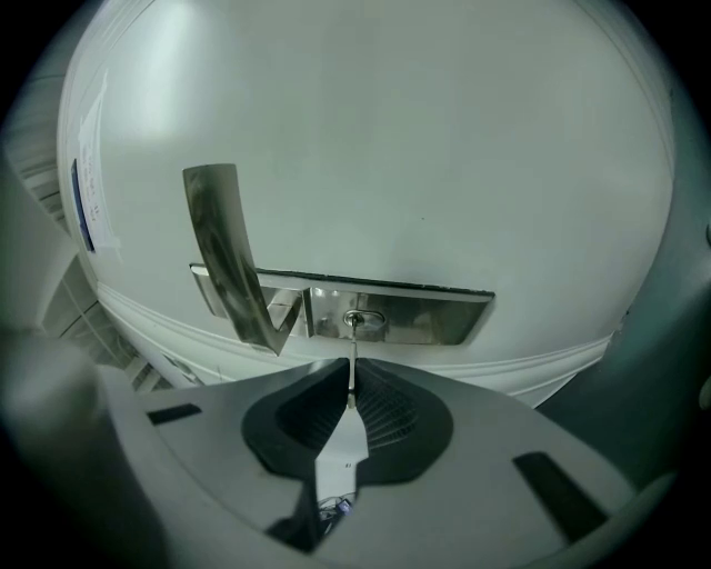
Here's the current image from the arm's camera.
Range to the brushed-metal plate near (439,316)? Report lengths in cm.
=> 14.9 cm
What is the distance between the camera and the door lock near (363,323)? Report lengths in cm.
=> 15.7 cm
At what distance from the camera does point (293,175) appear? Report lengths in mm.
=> 105 mm
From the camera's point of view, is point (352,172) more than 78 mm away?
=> yes
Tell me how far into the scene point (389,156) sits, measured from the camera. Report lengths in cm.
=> 9.6 cm
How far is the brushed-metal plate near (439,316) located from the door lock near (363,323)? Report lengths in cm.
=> 7.3 cm
